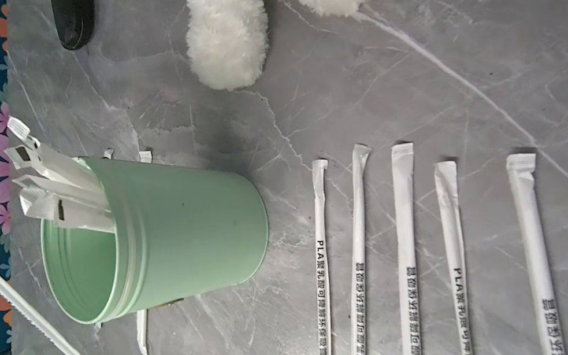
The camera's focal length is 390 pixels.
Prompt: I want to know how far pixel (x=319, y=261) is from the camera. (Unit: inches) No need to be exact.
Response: 13 in

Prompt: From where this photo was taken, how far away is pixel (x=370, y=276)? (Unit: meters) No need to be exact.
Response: 0.30 m

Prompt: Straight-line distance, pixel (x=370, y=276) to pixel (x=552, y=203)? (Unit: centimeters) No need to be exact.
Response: 12 cm

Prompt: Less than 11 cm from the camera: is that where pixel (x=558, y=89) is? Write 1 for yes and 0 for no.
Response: 0

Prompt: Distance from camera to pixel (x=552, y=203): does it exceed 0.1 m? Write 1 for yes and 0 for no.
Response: 1

